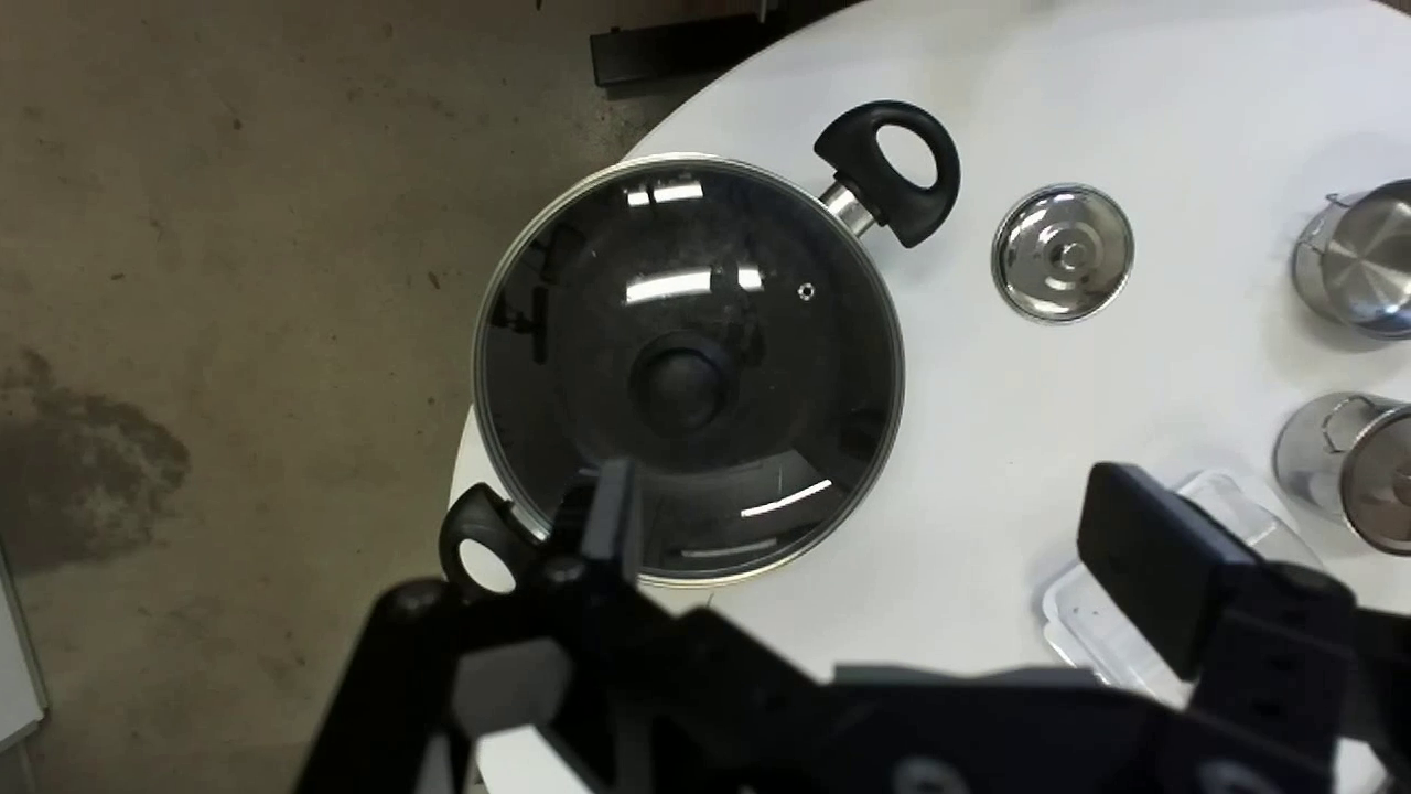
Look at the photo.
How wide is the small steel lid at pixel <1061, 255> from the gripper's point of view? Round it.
About 9 centimeters, judging by the image.
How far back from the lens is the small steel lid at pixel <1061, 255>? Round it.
It's 54 centimeters away.
